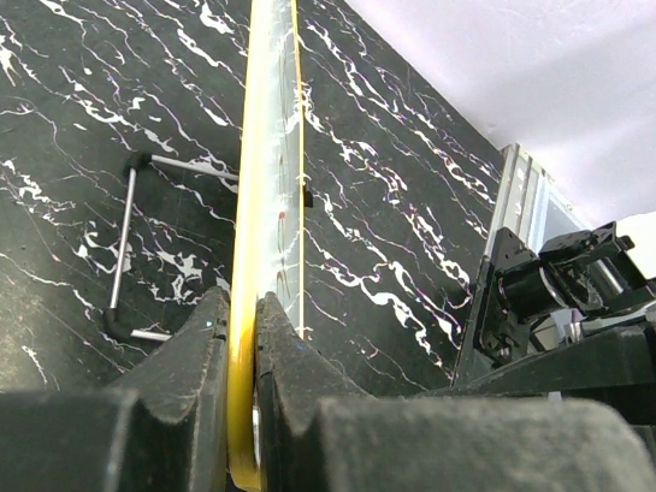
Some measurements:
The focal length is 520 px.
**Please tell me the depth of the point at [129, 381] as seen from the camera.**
76 millimeters

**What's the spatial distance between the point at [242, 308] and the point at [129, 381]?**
47 millimeters

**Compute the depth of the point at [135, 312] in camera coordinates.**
355 millimeters

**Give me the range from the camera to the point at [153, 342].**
355 millimeters

